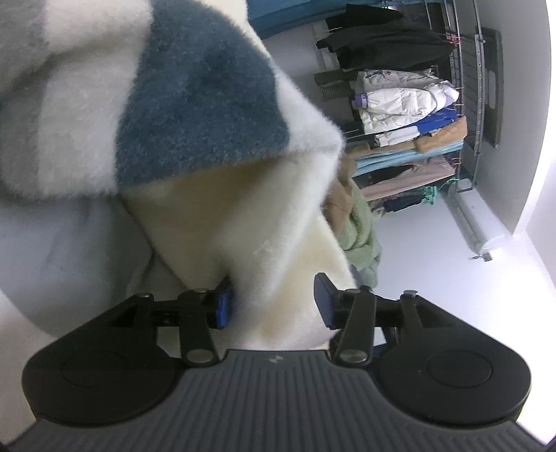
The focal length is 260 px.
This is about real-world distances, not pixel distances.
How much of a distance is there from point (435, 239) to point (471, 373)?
104.76 inches

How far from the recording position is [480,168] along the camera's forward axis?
226.1cm

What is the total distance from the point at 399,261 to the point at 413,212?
63.4 centimetres

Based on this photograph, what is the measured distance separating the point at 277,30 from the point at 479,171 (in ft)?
8.597

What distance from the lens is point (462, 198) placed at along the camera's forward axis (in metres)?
2.159

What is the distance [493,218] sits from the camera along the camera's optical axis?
74.91 inches

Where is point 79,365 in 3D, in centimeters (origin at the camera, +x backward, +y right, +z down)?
(-4.3, -5.1, 3.7)

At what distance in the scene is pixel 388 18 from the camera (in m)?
1.296

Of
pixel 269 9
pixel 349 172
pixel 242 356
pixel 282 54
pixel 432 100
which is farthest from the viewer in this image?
pixel 282 54

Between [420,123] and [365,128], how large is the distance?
0.380 meters

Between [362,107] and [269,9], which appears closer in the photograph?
[269,9]

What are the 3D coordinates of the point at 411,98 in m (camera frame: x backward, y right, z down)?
(-1.297, 0.803, -0.725)

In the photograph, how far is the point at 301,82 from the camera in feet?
7.040

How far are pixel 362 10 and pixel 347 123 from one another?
39.94 inches

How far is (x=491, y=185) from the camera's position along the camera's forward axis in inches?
84.23

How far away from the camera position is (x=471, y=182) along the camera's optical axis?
2.111 metres

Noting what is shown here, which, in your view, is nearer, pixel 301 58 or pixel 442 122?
pixel 442 122

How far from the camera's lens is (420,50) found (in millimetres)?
1063

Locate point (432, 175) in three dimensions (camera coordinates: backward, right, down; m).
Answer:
(-1.774, 1.219, -0.344)

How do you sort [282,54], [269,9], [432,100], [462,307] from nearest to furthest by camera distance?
[269,9] → [432,100] → [462,307] → [282,54]

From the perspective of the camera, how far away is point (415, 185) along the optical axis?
1.789m

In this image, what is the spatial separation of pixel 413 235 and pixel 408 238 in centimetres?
6.6

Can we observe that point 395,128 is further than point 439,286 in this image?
No
